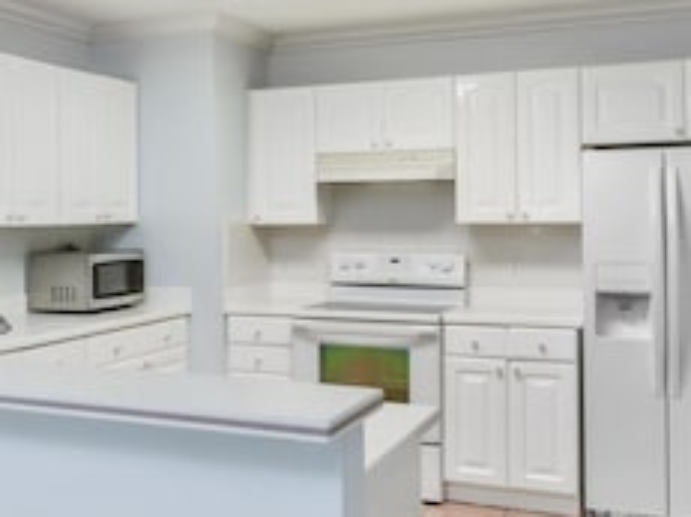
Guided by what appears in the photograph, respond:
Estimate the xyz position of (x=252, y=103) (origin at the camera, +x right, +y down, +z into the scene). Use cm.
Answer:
(-54, -89, 492)

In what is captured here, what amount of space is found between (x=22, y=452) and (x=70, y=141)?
270cm

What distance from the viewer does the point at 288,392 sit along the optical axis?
161cm

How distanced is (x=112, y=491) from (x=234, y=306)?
3081 mm

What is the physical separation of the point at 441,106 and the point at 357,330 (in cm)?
123

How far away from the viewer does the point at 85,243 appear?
15.7ft

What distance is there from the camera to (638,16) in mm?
4547

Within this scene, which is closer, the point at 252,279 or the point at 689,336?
the point at 689,336

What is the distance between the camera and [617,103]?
435 centimetres

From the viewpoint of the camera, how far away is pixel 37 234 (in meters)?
4.46

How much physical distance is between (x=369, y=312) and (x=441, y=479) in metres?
0.87

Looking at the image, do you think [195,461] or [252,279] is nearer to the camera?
[195,461]

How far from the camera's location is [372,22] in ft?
15.7

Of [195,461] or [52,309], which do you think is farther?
[52,309]

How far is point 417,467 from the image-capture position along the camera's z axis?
6.88ft

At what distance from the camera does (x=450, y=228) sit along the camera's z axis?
16.2ft

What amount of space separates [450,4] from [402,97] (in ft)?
1.78

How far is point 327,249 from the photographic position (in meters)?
5.16

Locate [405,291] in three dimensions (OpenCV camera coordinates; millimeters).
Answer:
(304, 170, 4974)

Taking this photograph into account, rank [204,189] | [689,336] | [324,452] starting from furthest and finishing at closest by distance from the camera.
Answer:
[204,189]
[689,336]
[324,452]

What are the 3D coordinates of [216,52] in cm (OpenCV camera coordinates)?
(-70, -111, 460)

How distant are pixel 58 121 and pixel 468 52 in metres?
2.22

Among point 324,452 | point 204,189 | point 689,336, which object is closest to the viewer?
point 324,452
